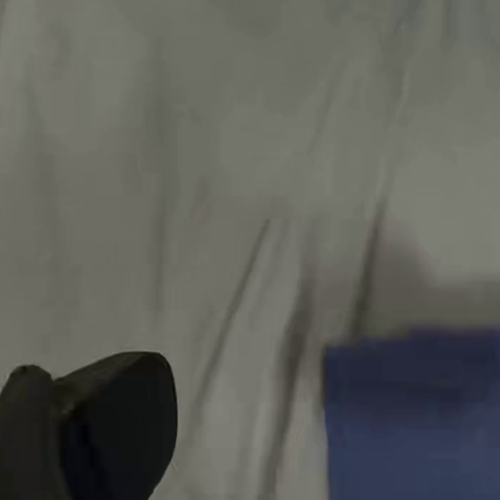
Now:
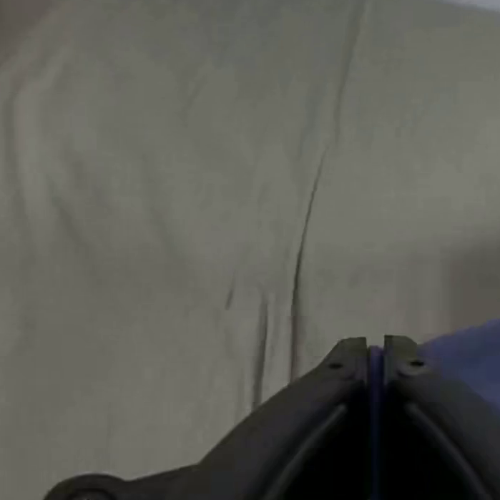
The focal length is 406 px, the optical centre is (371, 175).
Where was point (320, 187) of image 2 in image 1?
[423, 110]
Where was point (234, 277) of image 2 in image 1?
[261, 256]
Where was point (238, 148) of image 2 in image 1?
[295, 41]
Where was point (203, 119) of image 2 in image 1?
out of view
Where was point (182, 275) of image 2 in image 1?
[171, 242]
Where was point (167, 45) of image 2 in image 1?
out of view
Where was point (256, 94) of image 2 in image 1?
out of view
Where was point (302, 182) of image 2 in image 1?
[395, 100]
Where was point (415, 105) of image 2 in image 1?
out of view
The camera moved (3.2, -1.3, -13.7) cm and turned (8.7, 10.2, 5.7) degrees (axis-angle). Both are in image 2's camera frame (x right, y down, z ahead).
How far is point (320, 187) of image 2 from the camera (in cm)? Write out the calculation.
In image 1: (423, 110)
Lens distortion: small
Without the rotation = (423, 110) rotated by (-8.7, -10.2, -5.7) degrees = (347, 171)
Parallax in x = 347 - 320 = 27 px
Pixels from centre = 347 - 371 = -24 px
Depth = (focal length · move right - pixels from centre · move ahead) / parallax = (406 · 3.2 - (-24) · (-13.7)) / 27 = (1299.2 - 328.8) / 27 = 970.4 / 27 = 35.9 cm
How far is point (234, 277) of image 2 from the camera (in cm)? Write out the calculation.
In image 1: (261, 256)
Lens distortion: too large to triangulate
Estimated depth ≈ 28.2 cm
